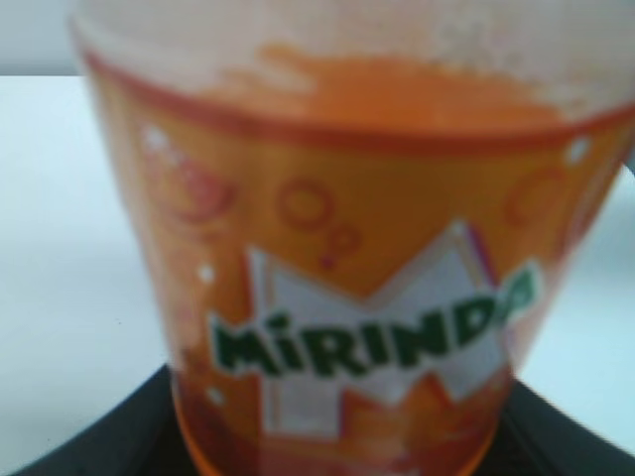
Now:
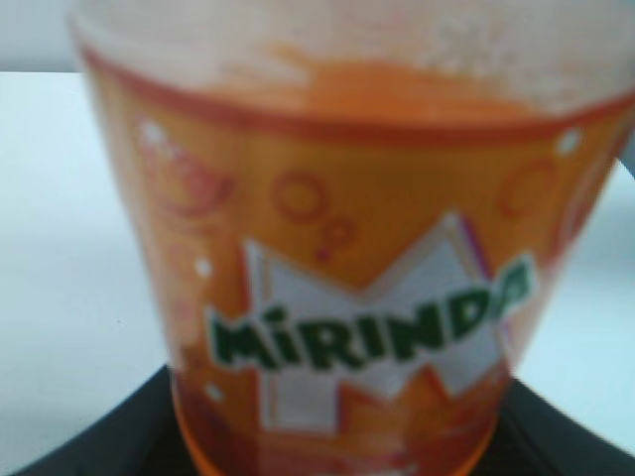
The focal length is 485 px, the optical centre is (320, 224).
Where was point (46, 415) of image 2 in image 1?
[44, 417]
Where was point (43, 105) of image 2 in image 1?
[44, 107]
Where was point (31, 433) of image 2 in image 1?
[29, 435]
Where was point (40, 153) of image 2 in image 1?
[41, 155]
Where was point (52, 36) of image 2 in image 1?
[54, 38]
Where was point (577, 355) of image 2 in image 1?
[576, 361]
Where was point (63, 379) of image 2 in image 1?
[61, 381]
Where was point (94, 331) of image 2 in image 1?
[94, 334]
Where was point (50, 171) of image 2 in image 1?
[51, 173]
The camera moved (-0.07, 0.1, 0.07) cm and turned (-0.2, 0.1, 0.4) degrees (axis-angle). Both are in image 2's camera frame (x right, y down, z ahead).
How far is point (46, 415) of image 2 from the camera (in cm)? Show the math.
In image 1: (44, 417)
Lens distortion: small
Corrected for the turn = (44, 417) rotated by (0.2, -0.1, -0.4) degrees = (45, 417)
Disparity in y = 417 - 415 = 2 px, too small to triangulate
Depth: about 18.8 cm
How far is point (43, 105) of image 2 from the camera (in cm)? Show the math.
In image 1: (44, 107)
Lens distortion: small
Corrected for the turn = (44, 107) rotated by (0.2, -0.1, -0.4) degrees = (42, 107)
Disparity in y = 107 - 105 = 2 px, too small to triangulate
Depth: about 30.7 cm
